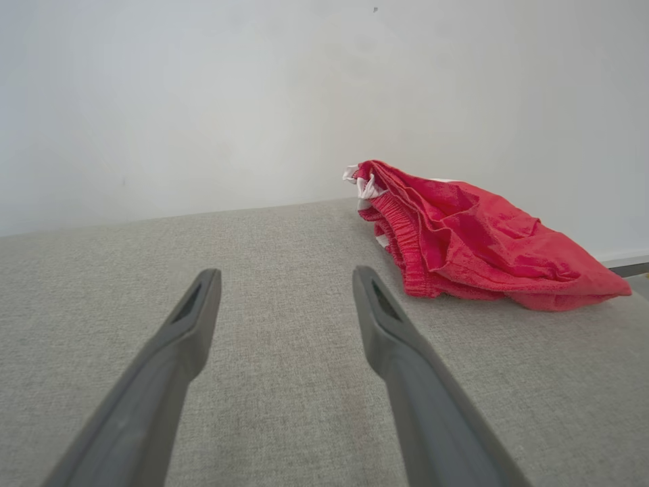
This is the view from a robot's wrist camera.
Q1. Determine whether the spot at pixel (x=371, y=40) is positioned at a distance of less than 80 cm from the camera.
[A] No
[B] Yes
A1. B

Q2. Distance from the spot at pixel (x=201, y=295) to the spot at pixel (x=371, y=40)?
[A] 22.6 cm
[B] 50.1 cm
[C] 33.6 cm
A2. B

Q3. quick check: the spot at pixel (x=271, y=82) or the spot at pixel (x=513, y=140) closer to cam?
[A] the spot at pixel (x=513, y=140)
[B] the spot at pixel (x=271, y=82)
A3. B

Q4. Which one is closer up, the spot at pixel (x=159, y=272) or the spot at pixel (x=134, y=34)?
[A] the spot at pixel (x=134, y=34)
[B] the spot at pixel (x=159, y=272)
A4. B

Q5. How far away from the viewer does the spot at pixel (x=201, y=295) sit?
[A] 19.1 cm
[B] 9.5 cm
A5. B

